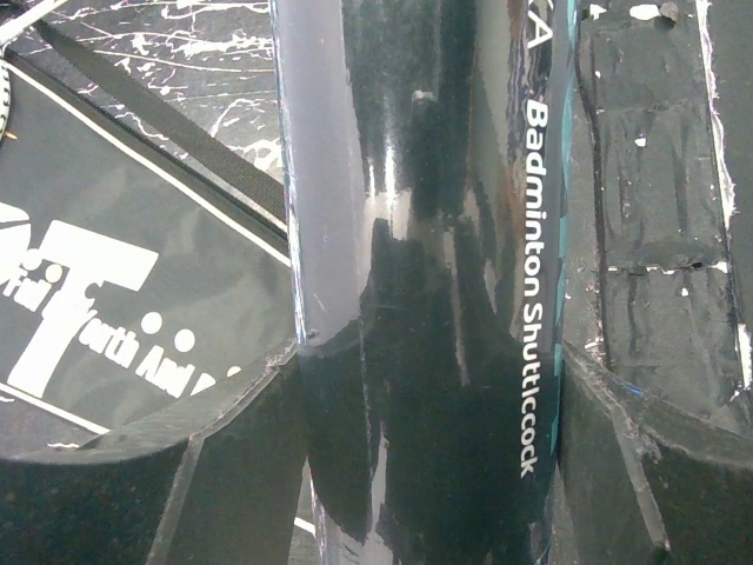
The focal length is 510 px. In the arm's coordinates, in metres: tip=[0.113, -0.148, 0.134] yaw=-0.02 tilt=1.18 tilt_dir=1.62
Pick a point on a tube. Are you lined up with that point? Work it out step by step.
Tube: at (426, 82)
Going straight down, the gripper lands at: (432, 348)
Gap right in the image ~ 0.013 m
Gap up in the image ~ 0.032 m
Image right, in the arm's axes = (cos(yaw), sin(yaw)) = (cos(-0.02), sin(-0.02)) = (1.000, -0.020)
Image up, in the arm's axes = (-sin(yaw), cos(yaw)) = (0.020, 1.000)
Move = gap right * image right + gap up * image up = 0.013 * (1.000, -0.020) + 0.032 * (0.020, 1.000) = (0.014, 0.032) m
New position = tip + move = (0.113, -0.148) + (0.014, 0.032) = (0.127, -0.116) m
Length of the move = sqrt(0.014**2 + 0.032**2) = 0.035 m
Lined up (within 0.02 m)? 0.035 >= 0.02, so no
